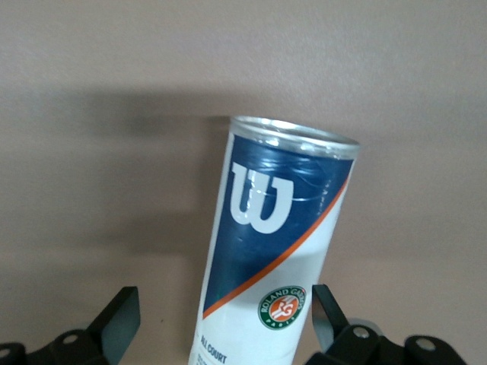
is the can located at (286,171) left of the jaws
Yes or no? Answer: No
